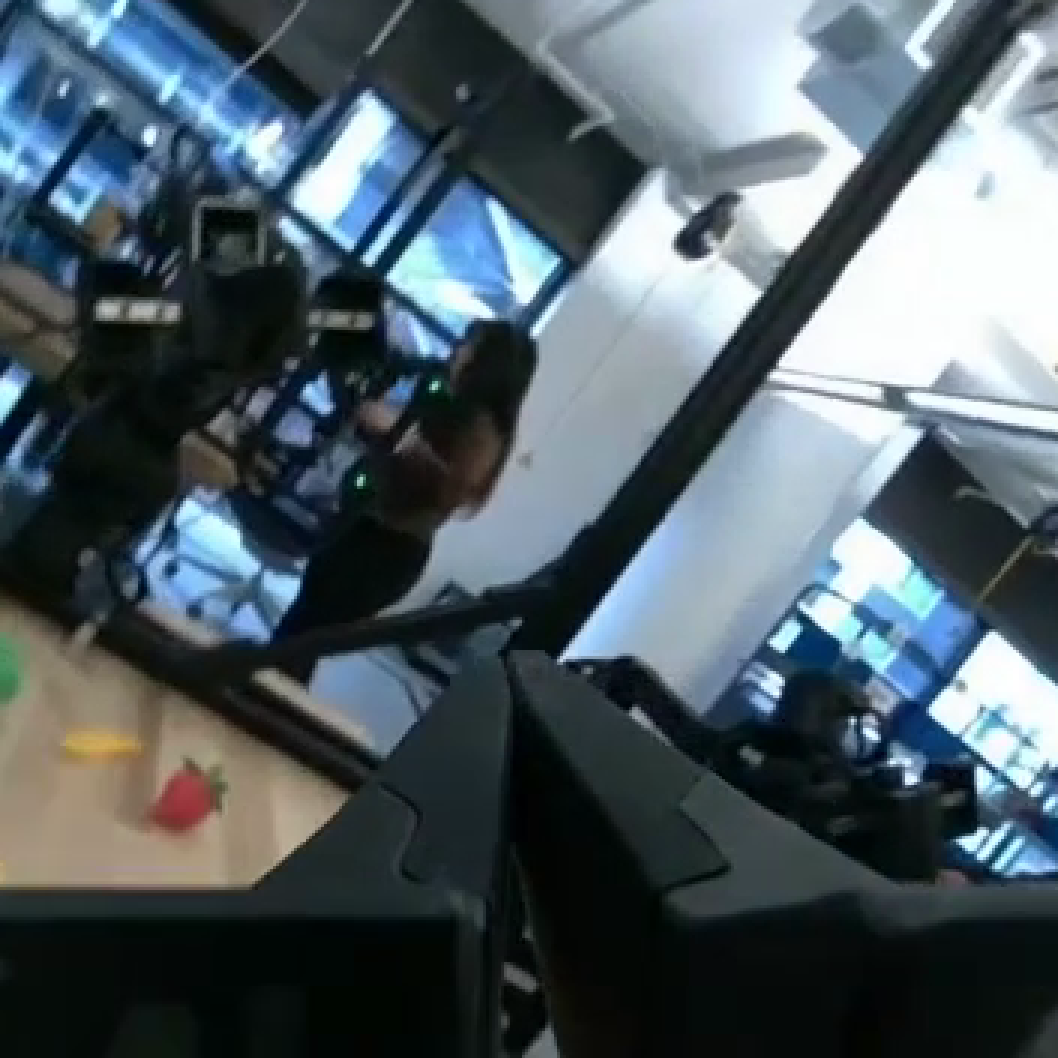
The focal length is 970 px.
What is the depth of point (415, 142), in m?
4.856
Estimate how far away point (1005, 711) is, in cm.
524.6
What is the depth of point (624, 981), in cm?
6.6
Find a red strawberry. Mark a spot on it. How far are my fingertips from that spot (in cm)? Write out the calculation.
Where the fingertips would meet: pixel (501, 698), depth ≈ 11.0 cm
Red strawberry: pixel (184, 804), depth ≈ 56.6 cm
Forward = object depth - fingertip depth = 56.6 - 11.0 = 45.6 cm
Right of the fingertips ≈ -14.3 cm
Down from the fingertips ≈ 14.2 cm
Distance = √(forward² + right² + down²) = √(45.6² + (-14.3)² + 14.2²) = 49.9 cm
